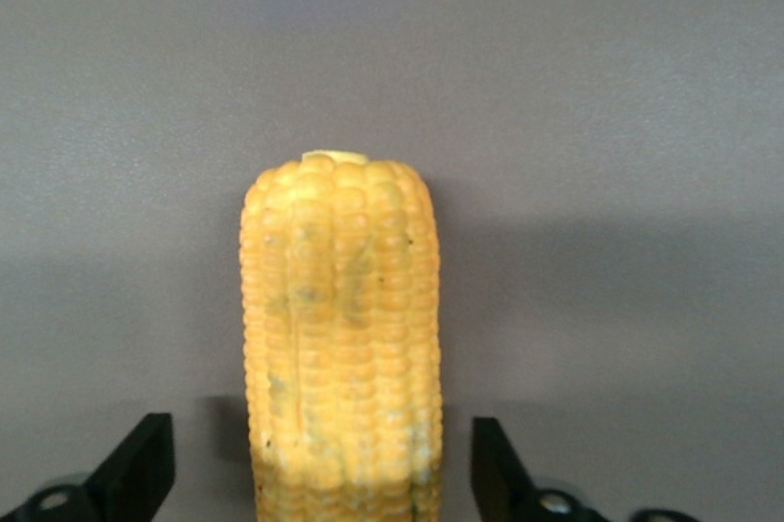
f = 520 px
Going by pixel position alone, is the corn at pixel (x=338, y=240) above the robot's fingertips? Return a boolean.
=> true
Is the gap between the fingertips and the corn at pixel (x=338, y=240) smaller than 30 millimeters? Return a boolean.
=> false
